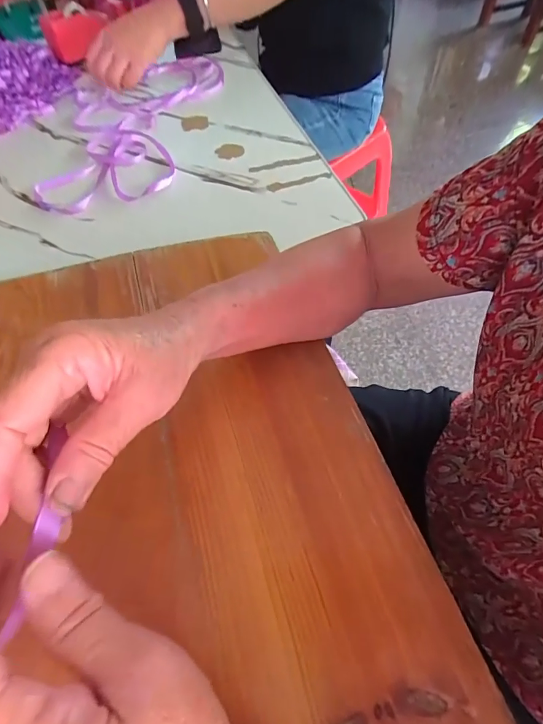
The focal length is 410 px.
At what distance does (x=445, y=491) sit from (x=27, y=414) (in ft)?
1.131

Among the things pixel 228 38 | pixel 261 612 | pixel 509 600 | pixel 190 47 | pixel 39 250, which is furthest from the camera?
pixel 228 38

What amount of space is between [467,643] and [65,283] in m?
0.416

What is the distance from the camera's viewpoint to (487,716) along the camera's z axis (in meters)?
0.217

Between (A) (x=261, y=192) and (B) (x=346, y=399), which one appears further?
(A) (x=261, y=192)

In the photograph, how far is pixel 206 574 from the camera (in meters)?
0.256

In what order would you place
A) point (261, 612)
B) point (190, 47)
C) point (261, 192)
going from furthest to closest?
1. point (190, 47)
2. point (261, 192)
3. point (261, 612)

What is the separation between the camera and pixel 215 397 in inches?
12.65

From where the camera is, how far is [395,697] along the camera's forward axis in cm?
21.9

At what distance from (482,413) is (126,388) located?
28.6 centimetres

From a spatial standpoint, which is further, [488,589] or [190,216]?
[190,216]

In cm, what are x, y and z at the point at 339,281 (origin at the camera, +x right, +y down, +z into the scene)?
(5.5, -6.6, 33.6)

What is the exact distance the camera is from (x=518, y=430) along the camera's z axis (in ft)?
0.941

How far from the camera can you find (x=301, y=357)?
0.341m

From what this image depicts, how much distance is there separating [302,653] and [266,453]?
0.388 feet

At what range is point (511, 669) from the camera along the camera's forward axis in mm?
301

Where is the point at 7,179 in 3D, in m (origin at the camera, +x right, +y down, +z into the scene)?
(-0.369, -0.255, 0.579)

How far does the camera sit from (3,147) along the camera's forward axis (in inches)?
24.12

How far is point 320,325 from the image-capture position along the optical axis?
1.112ft

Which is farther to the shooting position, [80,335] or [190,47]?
[190,47]

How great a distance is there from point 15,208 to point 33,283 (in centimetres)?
22.2

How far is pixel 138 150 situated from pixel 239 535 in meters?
0.569

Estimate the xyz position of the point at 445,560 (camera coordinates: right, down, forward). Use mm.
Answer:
(154, 175, 365)
